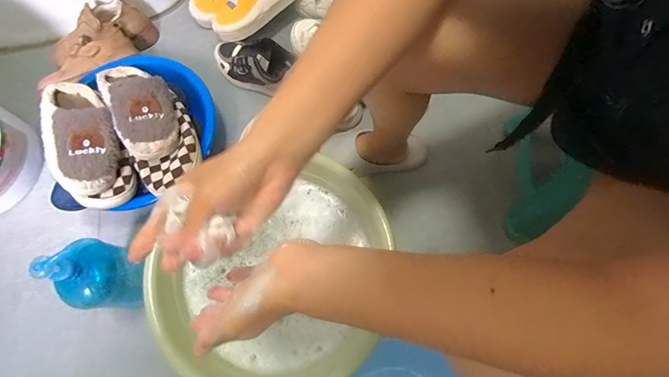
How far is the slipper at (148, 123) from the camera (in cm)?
68.4
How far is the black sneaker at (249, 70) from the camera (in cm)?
83.3
